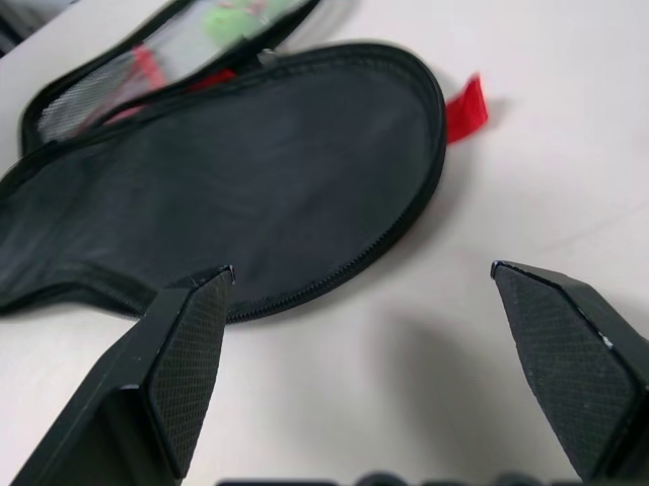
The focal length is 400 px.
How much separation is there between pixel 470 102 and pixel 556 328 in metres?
0.122

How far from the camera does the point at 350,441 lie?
0.405 ft

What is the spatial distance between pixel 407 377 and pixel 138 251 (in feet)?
0.468

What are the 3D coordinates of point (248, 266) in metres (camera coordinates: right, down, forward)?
(-0.029, 0.010, 0.166)

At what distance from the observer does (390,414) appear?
0.406 ft

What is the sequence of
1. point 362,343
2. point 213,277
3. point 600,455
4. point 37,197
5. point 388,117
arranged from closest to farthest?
point 600,455 → point 213,277 → point 362,343 → point 388,117 → point 37,197

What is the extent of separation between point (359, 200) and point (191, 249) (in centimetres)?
8.2

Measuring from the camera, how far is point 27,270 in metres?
0.217

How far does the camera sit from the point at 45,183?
0.262 m

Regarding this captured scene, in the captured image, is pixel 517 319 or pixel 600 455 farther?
pixel 517 319

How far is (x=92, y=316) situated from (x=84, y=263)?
29mm

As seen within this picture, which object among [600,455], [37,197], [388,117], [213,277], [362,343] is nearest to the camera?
[600,455]

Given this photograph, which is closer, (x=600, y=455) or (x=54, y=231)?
(x=600, y=455)

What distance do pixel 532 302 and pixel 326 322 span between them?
78 mm

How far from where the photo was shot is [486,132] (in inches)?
6.73

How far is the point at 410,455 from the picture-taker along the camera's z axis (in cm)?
11.5

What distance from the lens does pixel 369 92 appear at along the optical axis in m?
0.202

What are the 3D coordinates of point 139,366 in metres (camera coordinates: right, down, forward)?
(-0.028, 0.019, 0.061)

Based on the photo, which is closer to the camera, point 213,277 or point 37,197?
point 213,277

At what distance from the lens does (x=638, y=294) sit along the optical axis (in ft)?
0.402

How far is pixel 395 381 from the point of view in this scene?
12.9 cm

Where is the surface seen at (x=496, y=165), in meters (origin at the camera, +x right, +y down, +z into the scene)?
(0.072, -0.031, 0.161)

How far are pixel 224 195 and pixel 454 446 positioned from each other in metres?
0.146
